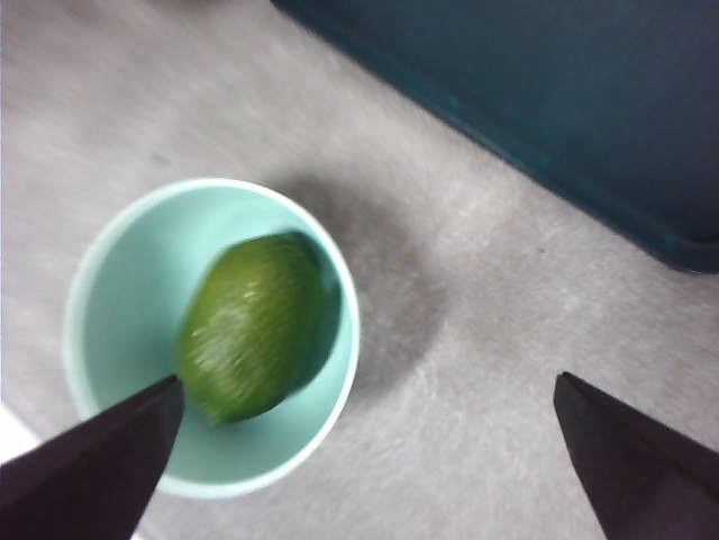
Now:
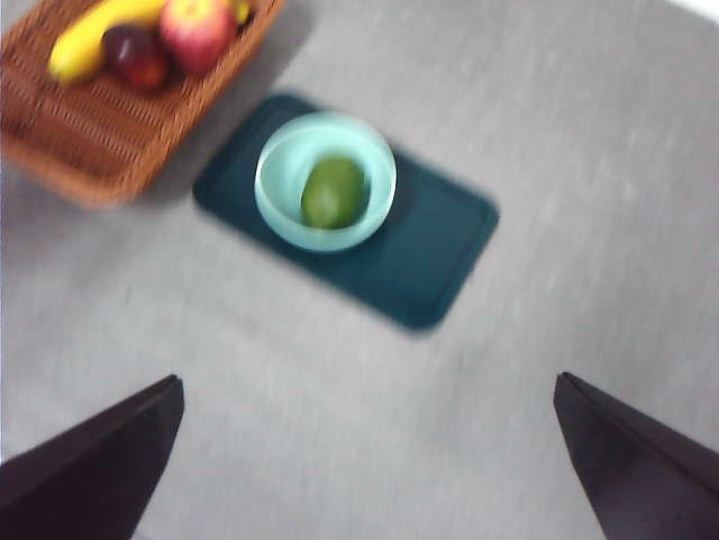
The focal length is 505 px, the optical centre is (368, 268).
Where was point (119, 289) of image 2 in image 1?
[157, 155]
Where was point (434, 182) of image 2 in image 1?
out of view
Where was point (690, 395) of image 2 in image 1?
out of view
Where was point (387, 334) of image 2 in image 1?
[643, 277]
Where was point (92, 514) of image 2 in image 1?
on the gripper
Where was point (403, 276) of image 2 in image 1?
[700, 152]
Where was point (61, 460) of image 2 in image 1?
on the gripper
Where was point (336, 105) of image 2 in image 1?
out of view
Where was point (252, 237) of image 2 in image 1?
[378, 62]
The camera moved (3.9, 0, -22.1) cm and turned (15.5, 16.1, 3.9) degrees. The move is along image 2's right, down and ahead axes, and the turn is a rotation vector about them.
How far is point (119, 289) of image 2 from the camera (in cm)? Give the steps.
Match in image 1: (157, 155)
Lens distortion: small
Without the rotation = (157, 155) rotated by (-15.5, -16.1, -3.9) degrees = (-35, 309)
Shift in x = -35 − 119 = -154 px
Pixels from centre = -35 − 368 = -403 px
Depth = (focal length × move right − pixels from centre × move ahead) ÷ shift = (505 × 3.9 − (-403) × (-22.1)) ÷ (-154) = (1969.5 − 8906.3) ÷ (-154) = -6936.8 ÷ (-154) = 45.0 cm
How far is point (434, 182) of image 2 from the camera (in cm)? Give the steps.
Match in image 1: out of view, so can't triangulate
Depth by eye ≈ 50.1 cm
